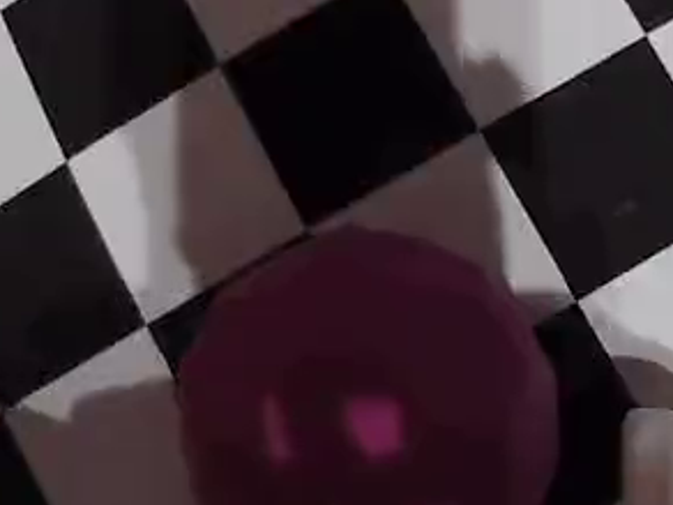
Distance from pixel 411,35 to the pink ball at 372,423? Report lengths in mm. around 47 millimeters
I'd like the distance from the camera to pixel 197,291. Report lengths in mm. around 133 millimeters
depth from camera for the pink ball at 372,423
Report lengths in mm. around 102 millimeters
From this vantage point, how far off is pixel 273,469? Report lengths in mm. around 104 millimeters
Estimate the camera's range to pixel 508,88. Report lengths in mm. around 130 millimeters
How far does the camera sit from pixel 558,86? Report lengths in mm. around 129 millimeters
